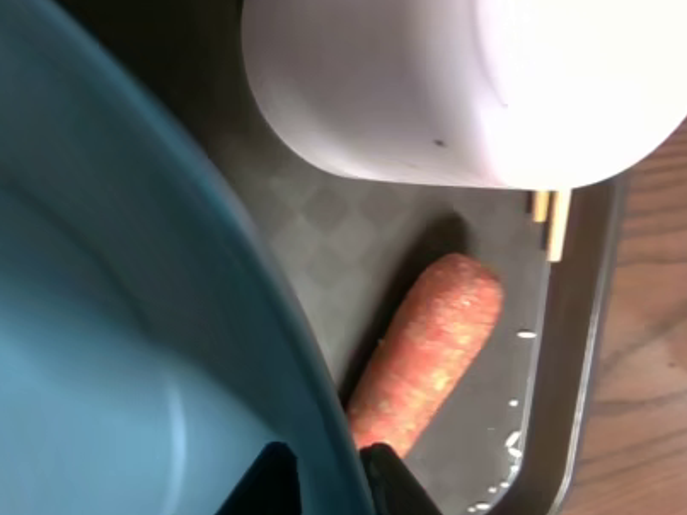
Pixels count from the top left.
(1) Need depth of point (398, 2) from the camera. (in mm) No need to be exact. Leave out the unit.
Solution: 79
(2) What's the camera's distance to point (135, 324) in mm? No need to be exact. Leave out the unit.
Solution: 119
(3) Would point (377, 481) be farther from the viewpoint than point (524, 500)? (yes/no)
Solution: No
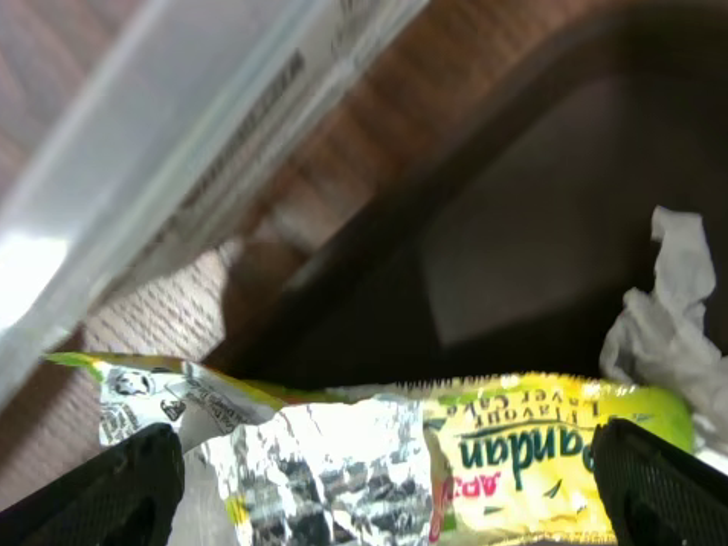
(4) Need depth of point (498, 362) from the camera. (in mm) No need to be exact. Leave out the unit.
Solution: 140
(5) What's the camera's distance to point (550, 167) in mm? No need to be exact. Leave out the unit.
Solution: 130
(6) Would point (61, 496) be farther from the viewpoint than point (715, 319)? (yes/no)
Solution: No
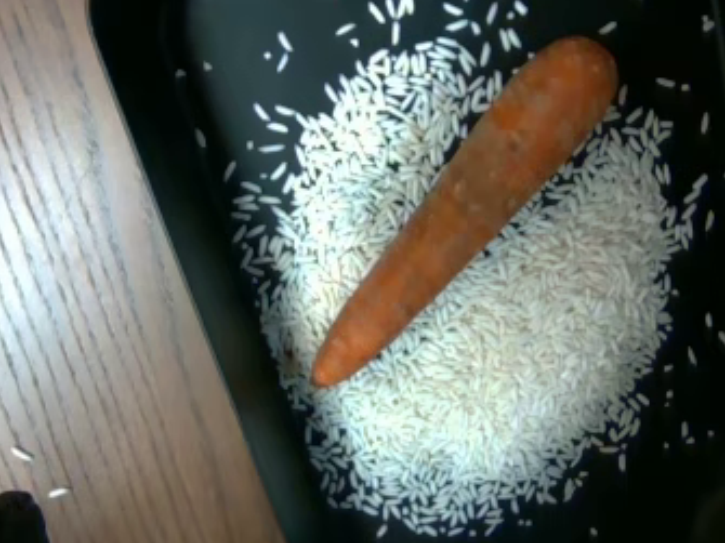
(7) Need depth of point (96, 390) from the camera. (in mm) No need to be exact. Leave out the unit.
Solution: 231
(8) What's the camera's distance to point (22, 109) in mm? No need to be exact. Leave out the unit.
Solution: 208
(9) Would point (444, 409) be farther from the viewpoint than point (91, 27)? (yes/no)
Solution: Yes
